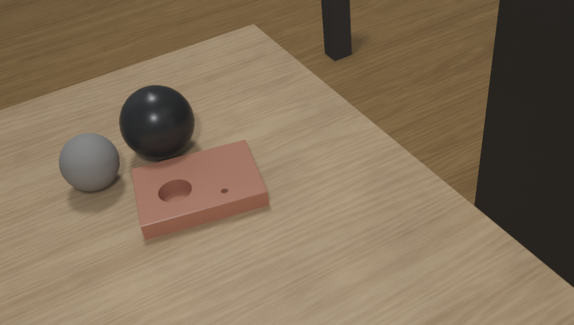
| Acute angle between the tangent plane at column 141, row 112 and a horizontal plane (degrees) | 38 |
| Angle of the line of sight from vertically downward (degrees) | 51 |
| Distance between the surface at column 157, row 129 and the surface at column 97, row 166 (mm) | 49 |
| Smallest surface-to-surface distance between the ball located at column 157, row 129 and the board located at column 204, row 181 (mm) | 4 |
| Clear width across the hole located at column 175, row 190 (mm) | 24 |
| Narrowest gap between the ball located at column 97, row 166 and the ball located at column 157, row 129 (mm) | 8 |
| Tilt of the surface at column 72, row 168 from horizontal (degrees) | 63 |
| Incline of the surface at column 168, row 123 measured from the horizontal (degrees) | 63 |
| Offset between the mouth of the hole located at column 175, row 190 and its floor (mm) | 12 |
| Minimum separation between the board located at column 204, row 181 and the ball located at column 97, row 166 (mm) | 9 |
